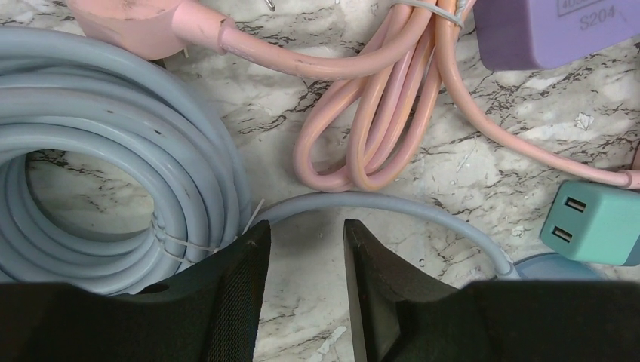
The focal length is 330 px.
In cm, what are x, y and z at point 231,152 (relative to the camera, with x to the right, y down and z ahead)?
(-3.6, -1.3, 12.7)

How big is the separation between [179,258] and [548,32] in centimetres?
16.4

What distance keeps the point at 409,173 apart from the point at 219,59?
0.102 metres

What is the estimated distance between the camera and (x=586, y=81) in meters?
0.166

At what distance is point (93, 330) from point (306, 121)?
10.9cm

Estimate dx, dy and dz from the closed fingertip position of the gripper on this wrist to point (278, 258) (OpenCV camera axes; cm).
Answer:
(-1.6, 1.9, 1.7)

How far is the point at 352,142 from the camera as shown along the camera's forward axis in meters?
0.136

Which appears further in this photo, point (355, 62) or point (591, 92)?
point (591, 92)

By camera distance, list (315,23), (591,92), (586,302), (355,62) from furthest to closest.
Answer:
(591,92) → (315,23) → (355,62) → (586,302)

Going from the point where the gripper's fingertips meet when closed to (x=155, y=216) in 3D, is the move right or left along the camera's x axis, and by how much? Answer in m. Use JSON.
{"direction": "left", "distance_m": 0.056}

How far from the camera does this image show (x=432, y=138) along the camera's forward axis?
0.161 metres

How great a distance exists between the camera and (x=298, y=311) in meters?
0.180

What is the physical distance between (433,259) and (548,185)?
77 millimetres

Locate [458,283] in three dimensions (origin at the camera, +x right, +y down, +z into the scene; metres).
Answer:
(0.081, 0.059, 0.195)

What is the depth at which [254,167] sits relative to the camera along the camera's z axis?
149mm

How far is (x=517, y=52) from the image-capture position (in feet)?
0.431

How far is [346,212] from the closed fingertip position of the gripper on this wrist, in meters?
0.025

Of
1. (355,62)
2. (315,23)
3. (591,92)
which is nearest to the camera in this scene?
(355,62)

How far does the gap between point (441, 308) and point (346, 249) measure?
4.15 inches

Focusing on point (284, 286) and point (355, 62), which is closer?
point (355, 62)

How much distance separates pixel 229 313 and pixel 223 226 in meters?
0.054

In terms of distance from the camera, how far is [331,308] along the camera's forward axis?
183mm

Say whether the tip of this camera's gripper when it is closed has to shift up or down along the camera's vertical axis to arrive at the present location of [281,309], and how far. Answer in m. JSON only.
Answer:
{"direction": "down", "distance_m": 0.049}

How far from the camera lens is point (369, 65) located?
115 mm

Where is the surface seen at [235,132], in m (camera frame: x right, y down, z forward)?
(-0.038, -0.023, 0.142)

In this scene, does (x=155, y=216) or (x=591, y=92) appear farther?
(x=591, y=92)

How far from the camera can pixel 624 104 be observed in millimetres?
175
